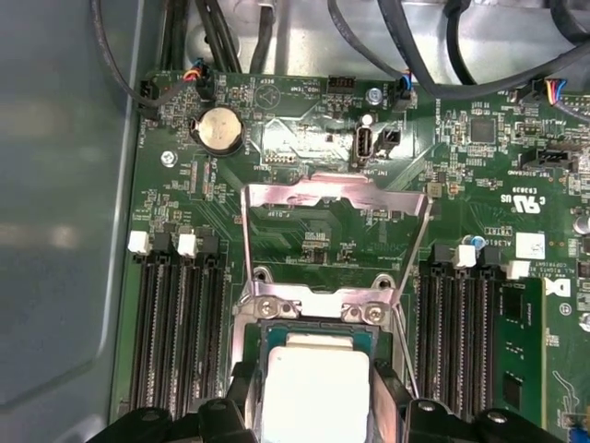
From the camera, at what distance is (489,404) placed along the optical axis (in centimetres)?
15.5

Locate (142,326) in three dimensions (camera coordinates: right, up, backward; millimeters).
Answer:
(-67, -45, -161)

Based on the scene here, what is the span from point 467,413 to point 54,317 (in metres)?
0.167

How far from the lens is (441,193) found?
167mm

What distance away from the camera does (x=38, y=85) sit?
11.0cm

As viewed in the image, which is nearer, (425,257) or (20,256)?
(20,256)

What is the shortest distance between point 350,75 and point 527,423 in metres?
0.162

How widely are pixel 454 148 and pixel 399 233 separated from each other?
0.048 meters

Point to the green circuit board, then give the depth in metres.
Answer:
(176, 185), 0.170 metres

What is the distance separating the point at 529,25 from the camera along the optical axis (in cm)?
19.0

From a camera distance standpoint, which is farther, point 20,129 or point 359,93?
point 359,93

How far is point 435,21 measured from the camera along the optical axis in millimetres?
190

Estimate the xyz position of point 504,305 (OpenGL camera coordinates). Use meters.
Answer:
(0.089, -0.034, -0.152)

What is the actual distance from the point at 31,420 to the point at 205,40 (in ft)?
0.594

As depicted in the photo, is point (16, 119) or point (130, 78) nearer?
point (16, 119)

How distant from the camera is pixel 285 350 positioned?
0.153m

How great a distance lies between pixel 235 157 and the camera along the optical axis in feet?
0.561

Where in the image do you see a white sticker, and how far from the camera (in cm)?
(530, 245), 16.6 cm

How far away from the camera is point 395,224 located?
167 mm
